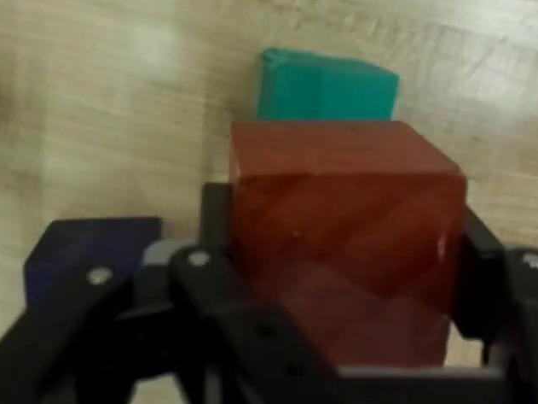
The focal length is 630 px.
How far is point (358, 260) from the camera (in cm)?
13.8
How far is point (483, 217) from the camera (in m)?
0.290
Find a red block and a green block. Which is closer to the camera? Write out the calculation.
Red block: pixel (344, 216), depth ~ 13.5 cm
Green block: pixel (329, 90), depth ~ 22.6 cm
Compare the depths: 13.5 < 22.6
Answer: red block
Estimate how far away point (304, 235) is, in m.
0.136
